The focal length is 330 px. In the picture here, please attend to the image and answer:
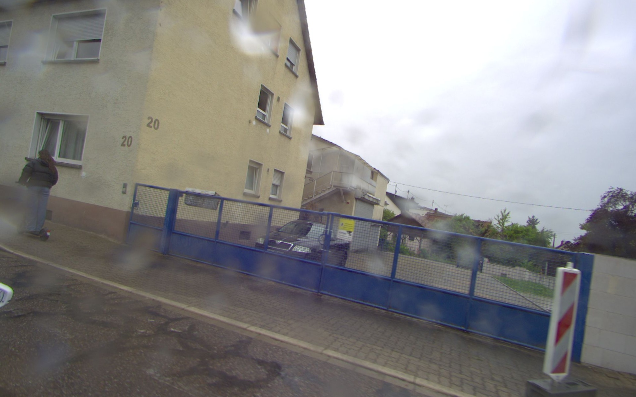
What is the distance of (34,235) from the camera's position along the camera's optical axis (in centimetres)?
695

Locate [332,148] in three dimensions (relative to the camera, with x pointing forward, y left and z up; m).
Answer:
(22.08, -0.85, 3.87)

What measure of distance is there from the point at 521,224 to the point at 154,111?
1740 inches

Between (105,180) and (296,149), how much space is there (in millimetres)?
8943

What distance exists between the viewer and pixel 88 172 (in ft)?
28.8

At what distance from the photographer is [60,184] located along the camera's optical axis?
7.28 meters

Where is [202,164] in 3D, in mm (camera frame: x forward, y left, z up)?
(10338, 3687, 1291)

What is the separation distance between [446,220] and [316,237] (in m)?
44.0

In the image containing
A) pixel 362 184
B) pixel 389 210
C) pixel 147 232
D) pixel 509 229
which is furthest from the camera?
pixel 389 210

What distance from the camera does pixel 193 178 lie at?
10.1m

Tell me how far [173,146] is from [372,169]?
733 inches

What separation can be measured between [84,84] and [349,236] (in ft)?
28.2

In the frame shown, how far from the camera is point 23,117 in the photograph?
9797 millimetres

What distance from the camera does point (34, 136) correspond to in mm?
9881

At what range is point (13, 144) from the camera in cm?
1014

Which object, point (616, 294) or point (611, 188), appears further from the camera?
point (611, 188)

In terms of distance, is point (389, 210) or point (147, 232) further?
point (389, 210)

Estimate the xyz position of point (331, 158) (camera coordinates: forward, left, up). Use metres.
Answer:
(23.25, -0.82, 3.35)

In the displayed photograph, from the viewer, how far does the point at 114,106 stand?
28.2 feet

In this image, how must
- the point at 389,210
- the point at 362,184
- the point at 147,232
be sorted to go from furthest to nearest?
1. the point at 389,210
2. the point at 362,184
3. the point at 147,232

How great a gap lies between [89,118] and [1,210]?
438 cm

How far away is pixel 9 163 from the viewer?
10141 mm

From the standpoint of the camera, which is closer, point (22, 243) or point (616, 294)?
point (616, 294)
